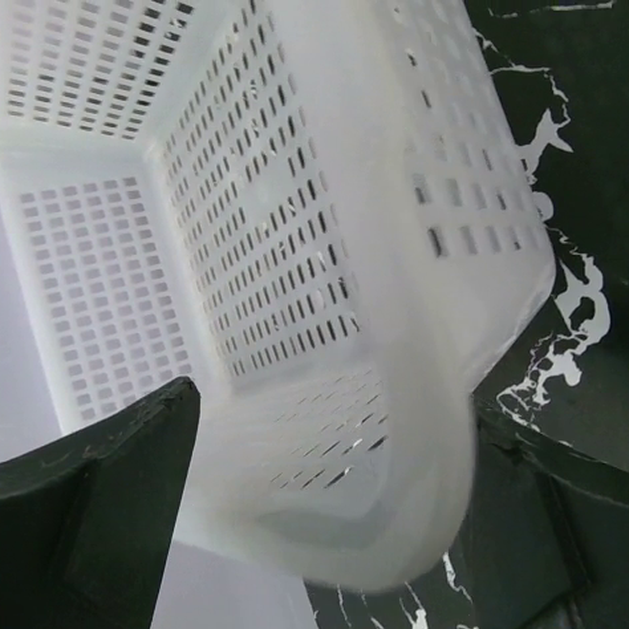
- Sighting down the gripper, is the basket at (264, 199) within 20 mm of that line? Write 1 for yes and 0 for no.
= 0
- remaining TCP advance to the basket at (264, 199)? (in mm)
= 145
